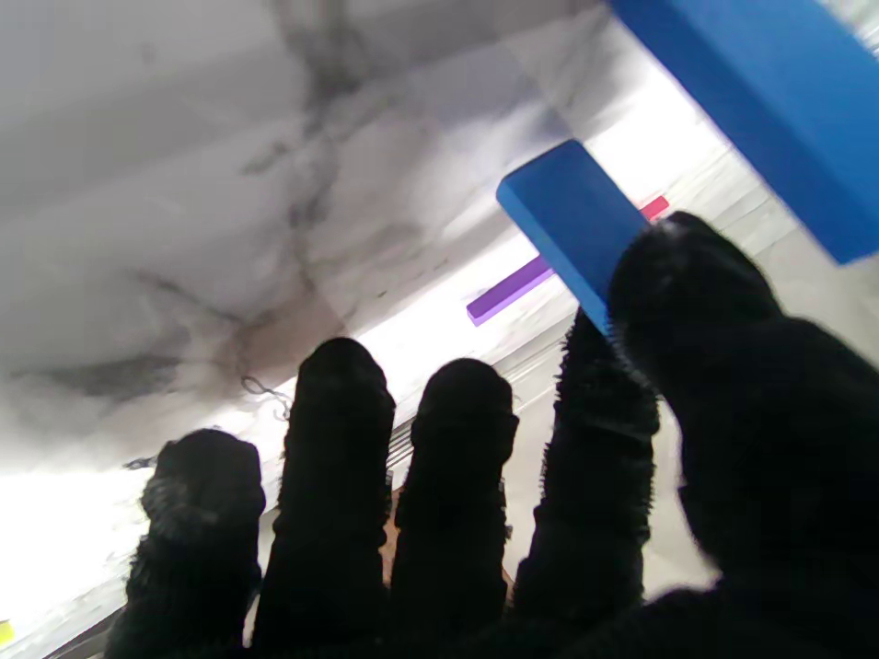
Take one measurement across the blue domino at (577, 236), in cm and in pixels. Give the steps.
Physical span ≈ 2.0 cm
Endpoints: (547, 261), (627, 198)
Span in pixels = √((627 − 547)² + (261 − 198)²) = 102 px
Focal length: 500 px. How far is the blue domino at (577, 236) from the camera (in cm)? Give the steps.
Distance = focal length × physical span ÷ span in pixels = 500 × 2.0 ÷ 102 = 9.8 cm
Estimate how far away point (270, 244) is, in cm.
6.8
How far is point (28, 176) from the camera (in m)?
0.04
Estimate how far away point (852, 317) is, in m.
0.86
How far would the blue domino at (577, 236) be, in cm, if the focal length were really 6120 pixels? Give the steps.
Distance = focal length × physical span ÷ span in pixels = 6120 × 2.0 ÷ 102 = 120.0 cm
